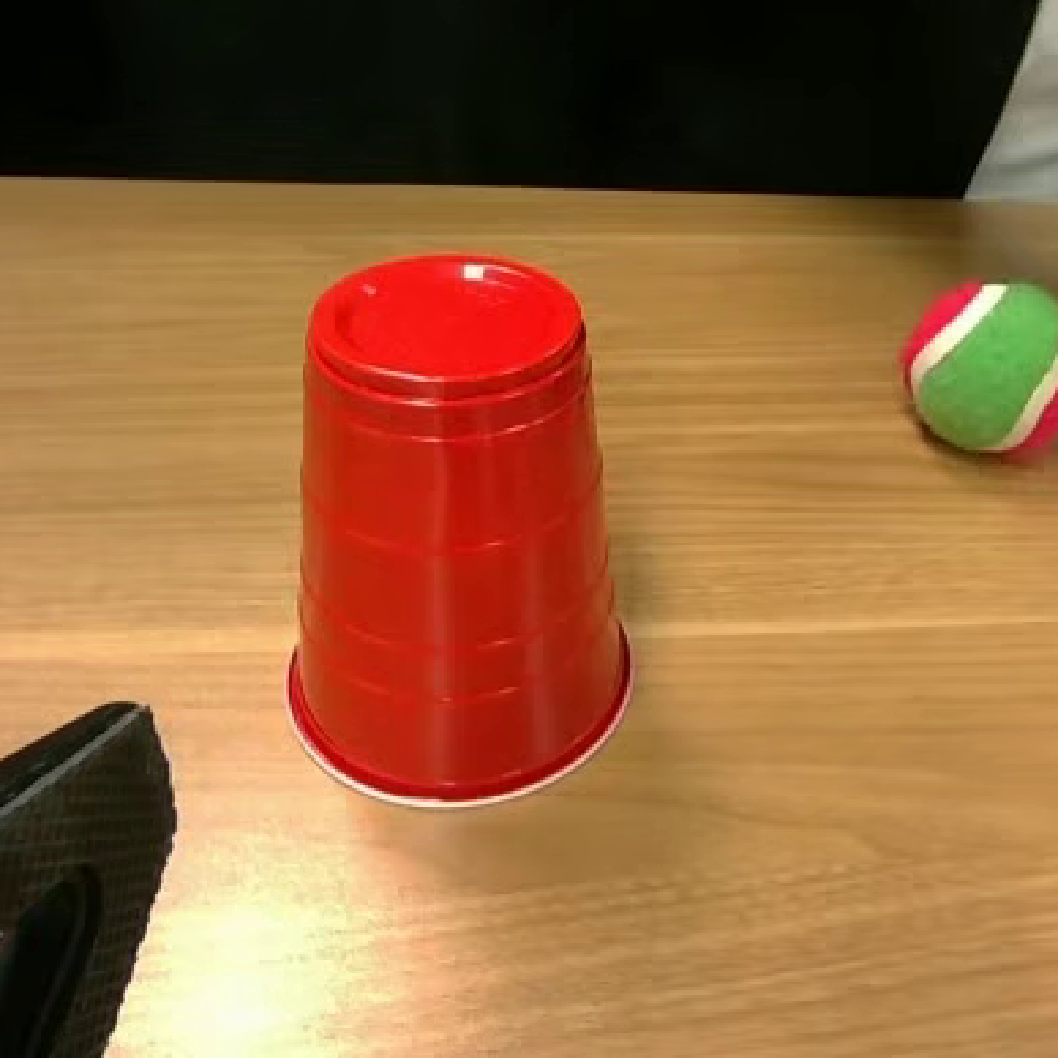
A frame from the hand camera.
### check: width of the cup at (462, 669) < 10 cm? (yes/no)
yes

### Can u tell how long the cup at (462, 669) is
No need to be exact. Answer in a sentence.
The estimate for the length of the cup at (462, 669) is 14 cm.

